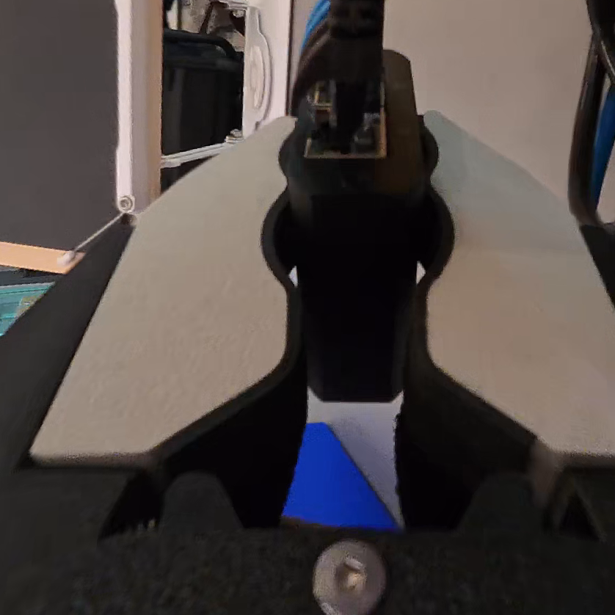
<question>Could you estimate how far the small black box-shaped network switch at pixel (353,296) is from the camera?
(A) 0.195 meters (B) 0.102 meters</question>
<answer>B</answer>
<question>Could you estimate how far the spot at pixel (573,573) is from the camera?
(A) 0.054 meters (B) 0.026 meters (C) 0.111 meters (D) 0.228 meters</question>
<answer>A</answer>
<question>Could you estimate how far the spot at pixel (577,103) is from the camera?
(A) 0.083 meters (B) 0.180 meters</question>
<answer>B</answer>
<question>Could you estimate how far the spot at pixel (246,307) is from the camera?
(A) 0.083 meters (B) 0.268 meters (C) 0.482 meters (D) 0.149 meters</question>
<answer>A</answer>
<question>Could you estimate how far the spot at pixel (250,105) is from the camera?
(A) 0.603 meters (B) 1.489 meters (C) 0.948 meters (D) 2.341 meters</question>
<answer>A</answer>
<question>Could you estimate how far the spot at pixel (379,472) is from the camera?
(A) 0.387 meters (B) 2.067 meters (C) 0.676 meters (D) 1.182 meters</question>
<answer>A</answer>
